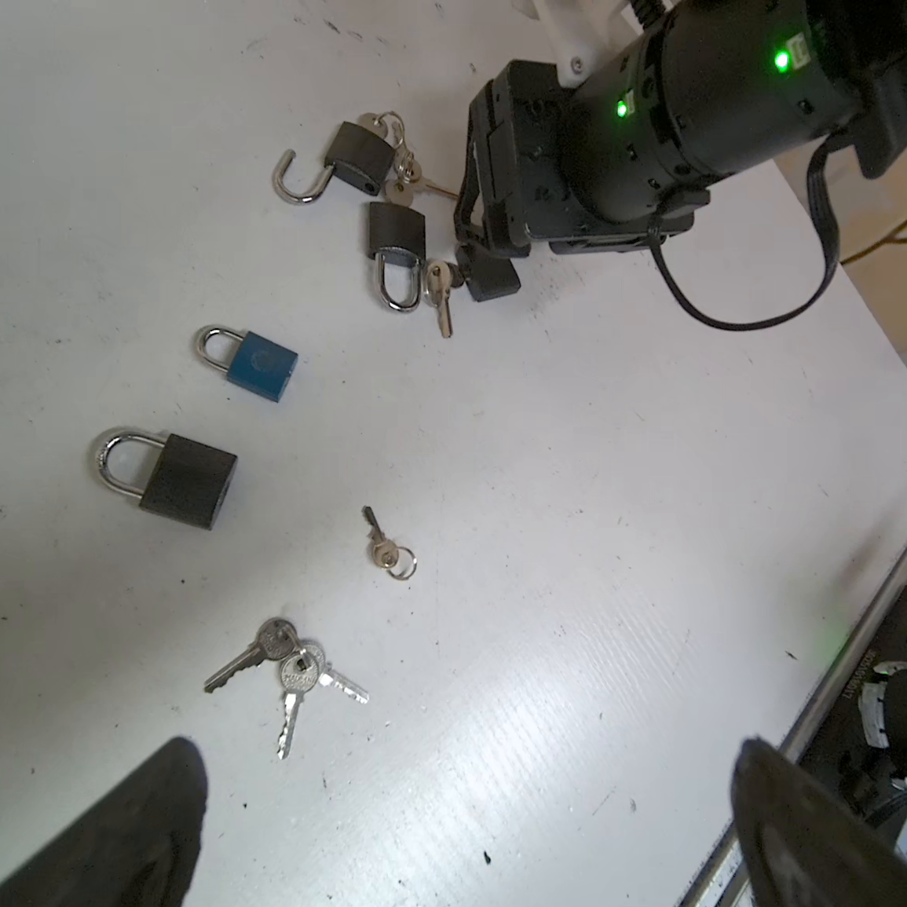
[request] If the blue padlock is tapped gently on its right side as the camera sees it, so it shifts a bit, are the small key at (438,272) and the blue padlock further apart or closer together afterwards?
(a) closer together
(b) further apart
[reply] (b) further apart
[request] To bring the blue padlock horizontally closer to the small key at (438,272), is moving it leftward in the image the wrong way?
(a) no
(b) yes
[reply] (b) yes
